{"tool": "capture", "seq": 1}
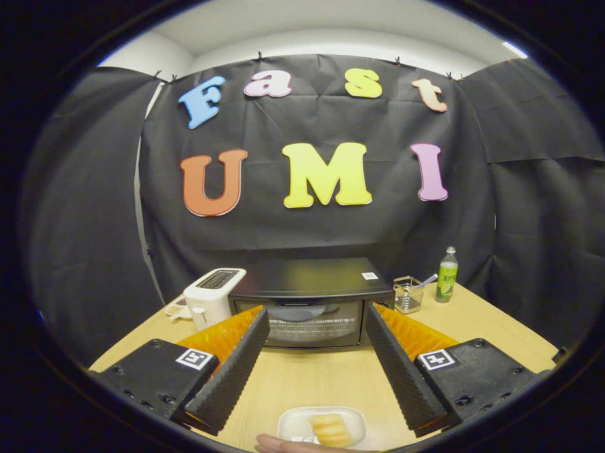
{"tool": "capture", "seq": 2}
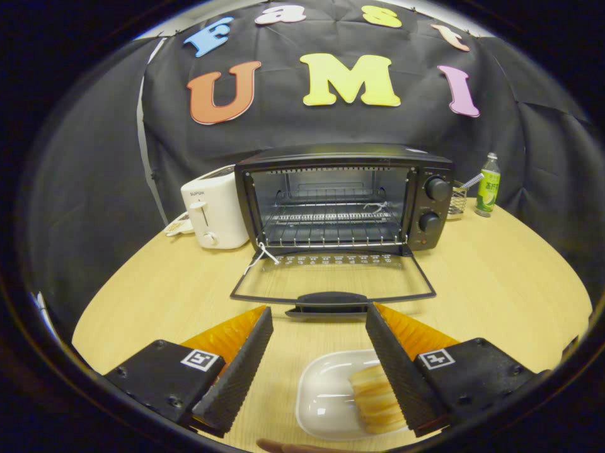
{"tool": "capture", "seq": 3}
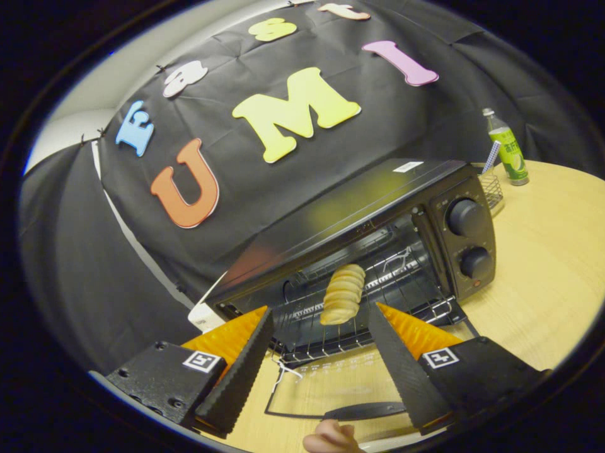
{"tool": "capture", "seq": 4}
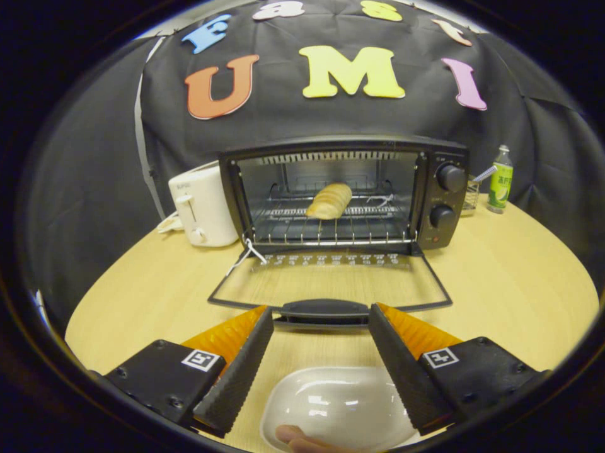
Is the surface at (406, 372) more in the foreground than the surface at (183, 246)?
yes
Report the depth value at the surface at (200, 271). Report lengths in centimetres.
approximately 31.4cm
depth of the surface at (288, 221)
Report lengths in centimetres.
approximately 35.6cm
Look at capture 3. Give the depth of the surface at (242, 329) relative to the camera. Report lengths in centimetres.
approximately 10.7cm
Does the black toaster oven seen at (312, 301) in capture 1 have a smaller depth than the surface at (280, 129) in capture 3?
yes
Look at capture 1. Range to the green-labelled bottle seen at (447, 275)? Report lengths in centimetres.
approximately 49.6cm
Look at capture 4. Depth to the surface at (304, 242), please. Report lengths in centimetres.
approximately 29.4cm
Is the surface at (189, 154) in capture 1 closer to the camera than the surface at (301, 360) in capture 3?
no
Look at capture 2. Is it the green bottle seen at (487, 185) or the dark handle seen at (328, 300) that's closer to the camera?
the dark handle
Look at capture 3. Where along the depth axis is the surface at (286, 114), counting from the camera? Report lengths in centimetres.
approximately 57.2cm
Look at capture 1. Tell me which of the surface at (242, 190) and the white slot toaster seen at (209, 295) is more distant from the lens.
the surface at (242, 190)
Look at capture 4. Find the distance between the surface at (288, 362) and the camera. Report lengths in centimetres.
approximately 15.9cm
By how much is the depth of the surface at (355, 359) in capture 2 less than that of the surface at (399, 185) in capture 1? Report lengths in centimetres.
60.3cm
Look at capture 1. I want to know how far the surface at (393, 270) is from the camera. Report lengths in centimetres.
approximately 78.5cm
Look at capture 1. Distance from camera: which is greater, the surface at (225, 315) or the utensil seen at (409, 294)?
the utensil seen at (409, 294)
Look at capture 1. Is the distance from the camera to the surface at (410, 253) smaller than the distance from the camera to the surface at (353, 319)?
no
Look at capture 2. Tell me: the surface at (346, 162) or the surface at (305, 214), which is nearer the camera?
the surface at (346, 162)
